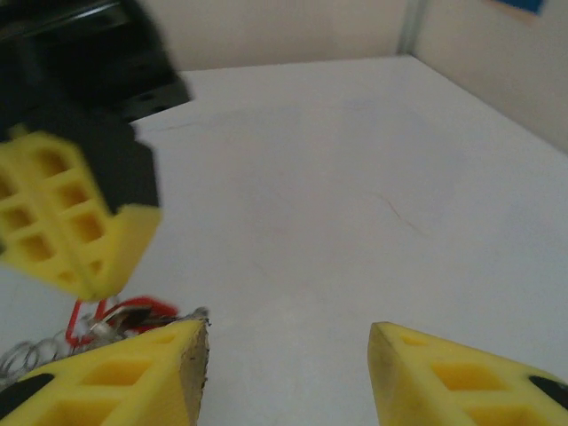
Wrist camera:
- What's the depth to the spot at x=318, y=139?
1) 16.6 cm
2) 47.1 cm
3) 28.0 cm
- 2) 47.1 cm
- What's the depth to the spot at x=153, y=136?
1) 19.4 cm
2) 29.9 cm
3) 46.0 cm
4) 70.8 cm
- 3) 46.0 cm
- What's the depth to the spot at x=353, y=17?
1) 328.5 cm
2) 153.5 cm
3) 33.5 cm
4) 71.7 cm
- 4) 71.7 cm
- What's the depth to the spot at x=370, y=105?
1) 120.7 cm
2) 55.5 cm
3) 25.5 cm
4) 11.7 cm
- 2) 55.5 cm
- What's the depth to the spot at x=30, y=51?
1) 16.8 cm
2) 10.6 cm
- 2) 10.6 cm
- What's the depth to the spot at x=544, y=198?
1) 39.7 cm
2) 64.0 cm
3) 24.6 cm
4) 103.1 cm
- 1) 39.7 cm
